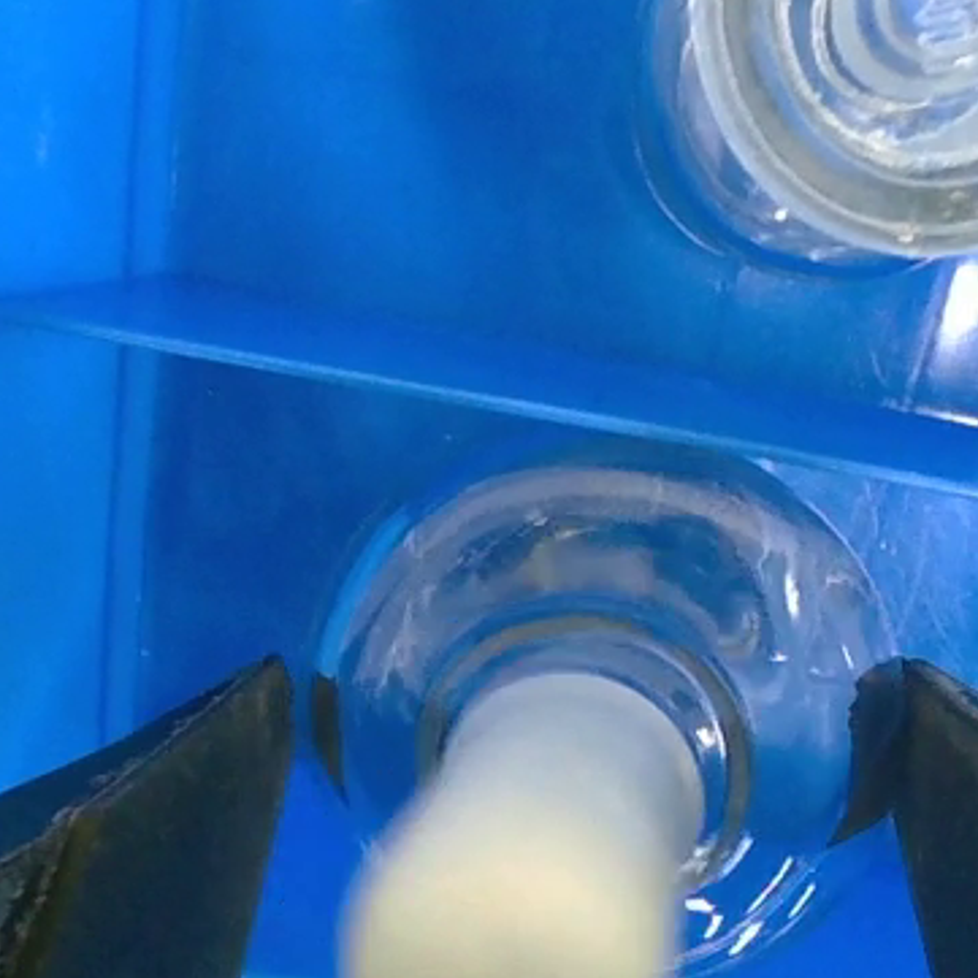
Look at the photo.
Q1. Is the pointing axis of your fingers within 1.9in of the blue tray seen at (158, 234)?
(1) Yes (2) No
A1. 2

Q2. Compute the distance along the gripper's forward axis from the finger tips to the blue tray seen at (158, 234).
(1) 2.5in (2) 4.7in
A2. 1

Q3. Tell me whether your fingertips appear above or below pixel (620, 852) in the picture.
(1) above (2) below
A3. 1

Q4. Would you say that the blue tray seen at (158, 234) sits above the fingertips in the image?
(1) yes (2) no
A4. 1

